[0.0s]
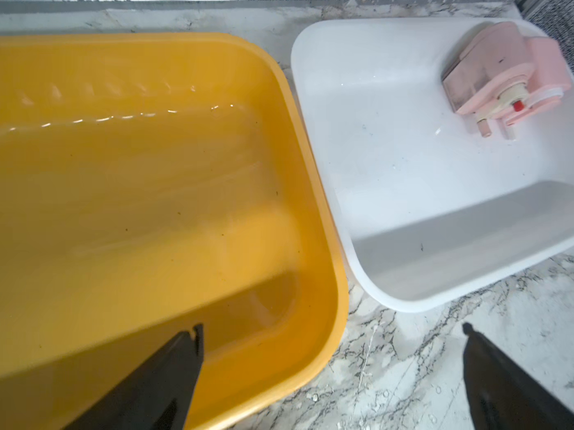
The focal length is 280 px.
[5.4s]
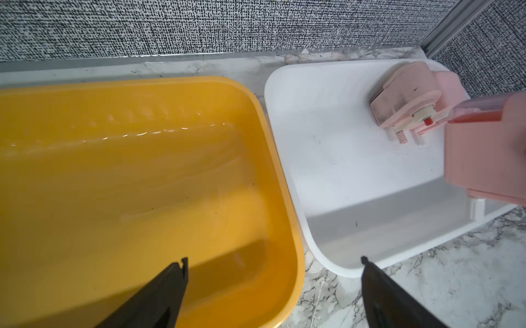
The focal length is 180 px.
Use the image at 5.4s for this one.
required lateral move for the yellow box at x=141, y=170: left
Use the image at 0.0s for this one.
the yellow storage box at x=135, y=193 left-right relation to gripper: left
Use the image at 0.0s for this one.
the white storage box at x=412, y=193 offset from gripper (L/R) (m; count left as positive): -0.10
